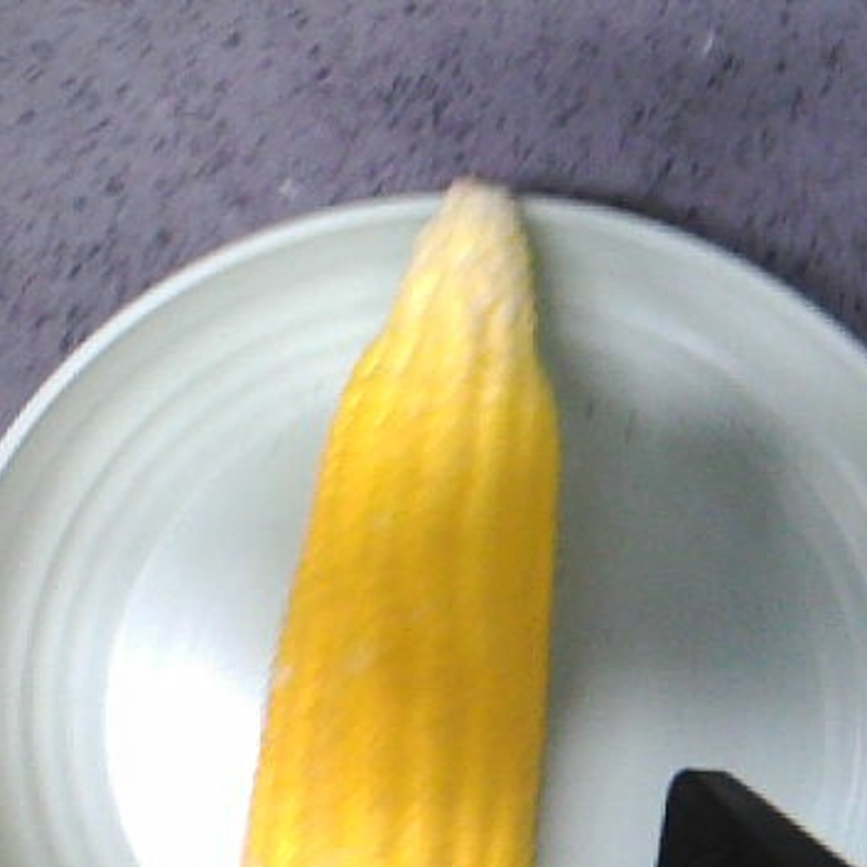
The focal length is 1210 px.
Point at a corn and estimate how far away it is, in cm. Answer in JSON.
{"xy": [391, 828], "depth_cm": 20.0}
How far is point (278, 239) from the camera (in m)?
0.220
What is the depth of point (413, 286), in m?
0.209
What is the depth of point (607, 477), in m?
0.239
